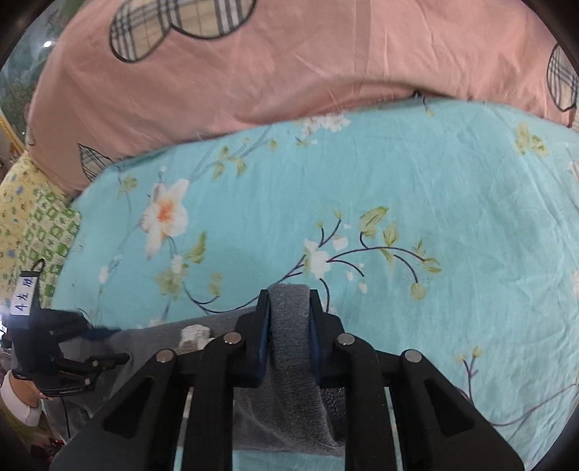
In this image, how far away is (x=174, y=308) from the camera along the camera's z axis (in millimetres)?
188

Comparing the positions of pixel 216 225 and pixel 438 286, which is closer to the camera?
pixel 438 286

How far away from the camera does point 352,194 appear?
0.167 meters

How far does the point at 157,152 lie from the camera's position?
31.3 cm

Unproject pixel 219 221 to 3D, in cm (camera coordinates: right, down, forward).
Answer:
(-6.7, -1.7, 21.1)

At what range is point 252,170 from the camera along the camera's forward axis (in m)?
0.225

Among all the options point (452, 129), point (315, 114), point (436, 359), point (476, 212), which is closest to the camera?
point (436, 359)

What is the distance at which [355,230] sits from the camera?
152 millimetres

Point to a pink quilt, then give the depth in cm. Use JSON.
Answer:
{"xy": [290, 83], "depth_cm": 20.7}

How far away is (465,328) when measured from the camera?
0.297 ft

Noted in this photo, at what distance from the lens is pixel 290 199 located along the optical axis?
0.189 meters

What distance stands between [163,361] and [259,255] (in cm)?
11.9

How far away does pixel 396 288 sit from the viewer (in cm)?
12.2

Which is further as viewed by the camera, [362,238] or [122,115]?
[122,115]

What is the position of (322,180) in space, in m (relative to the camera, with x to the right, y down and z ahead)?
(0.030, -0.050, 0.185)

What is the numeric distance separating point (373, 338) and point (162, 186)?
0.316m

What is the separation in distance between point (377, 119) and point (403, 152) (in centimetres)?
5.4
